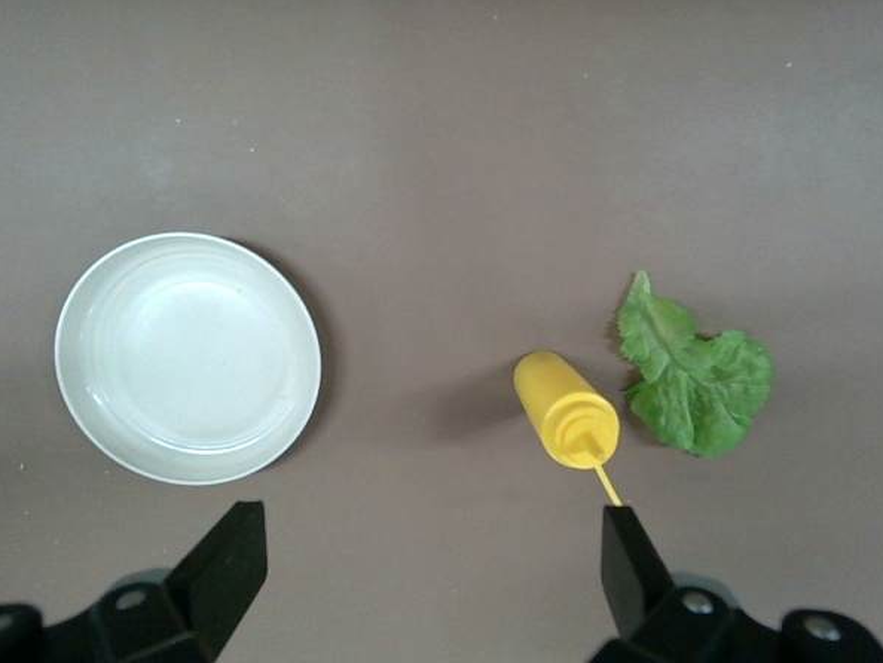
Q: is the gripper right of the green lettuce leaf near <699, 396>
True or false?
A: false
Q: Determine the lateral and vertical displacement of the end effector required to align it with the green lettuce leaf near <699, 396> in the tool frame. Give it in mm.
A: right by 201 millimetres and down by 50 millimetres
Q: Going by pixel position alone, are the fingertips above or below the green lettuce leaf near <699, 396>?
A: below
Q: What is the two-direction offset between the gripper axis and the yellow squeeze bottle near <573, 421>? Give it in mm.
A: right by 69 millimetres and down by 26 millimetres
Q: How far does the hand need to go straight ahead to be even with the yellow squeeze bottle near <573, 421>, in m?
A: 0.17 metres
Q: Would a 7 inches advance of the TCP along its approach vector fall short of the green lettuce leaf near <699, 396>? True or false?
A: true
